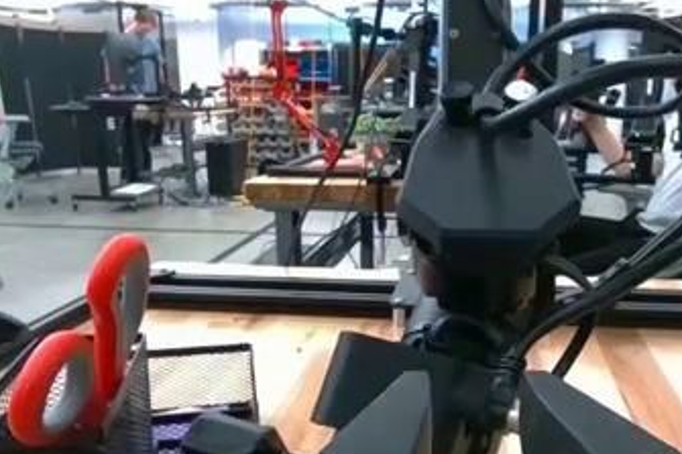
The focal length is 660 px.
**If I'm the end effector, what's the offset to the scissors from my fingertips in cm?**
left: 14.3 cm, down: 6.8 cm, forward: 11.2 cm

